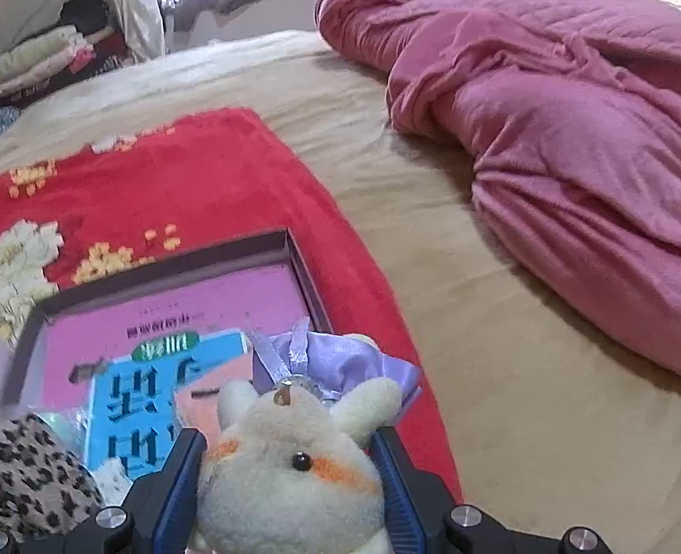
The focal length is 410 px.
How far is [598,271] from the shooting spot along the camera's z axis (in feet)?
0.813

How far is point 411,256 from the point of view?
33.7 centimetres

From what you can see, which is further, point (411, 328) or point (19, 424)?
point (411, 328)

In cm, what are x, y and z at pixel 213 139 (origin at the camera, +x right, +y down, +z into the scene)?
(-17.7, -20.3, 55.4)

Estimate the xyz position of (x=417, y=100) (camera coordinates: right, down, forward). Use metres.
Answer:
(0.094, -0.210, 0.451)

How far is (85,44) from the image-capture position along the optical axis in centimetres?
147.5

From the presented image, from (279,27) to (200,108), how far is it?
7.435 feet

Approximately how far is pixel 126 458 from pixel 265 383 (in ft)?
0.447

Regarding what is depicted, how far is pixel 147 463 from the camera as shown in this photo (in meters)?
0.199

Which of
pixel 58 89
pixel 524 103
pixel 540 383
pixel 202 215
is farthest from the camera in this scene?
pixel 58 89

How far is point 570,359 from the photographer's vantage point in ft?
0.824

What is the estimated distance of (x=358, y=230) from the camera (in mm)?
371

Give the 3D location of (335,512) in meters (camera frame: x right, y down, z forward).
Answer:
(0.000, 0.056, 0.088)

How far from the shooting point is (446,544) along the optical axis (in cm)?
6.9

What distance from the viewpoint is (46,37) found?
4.289ft

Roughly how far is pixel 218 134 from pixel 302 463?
22.22 inches

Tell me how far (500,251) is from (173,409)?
28.3cm

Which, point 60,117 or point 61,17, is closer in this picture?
point 60,117

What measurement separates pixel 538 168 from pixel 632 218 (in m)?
0.084

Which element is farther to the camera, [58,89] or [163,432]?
[58,89]

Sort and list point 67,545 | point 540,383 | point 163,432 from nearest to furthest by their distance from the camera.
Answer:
point 67,545 < point 163,432 < point 540,383

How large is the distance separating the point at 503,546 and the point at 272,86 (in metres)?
0.898

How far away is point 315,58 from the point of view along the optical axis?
1.046 m
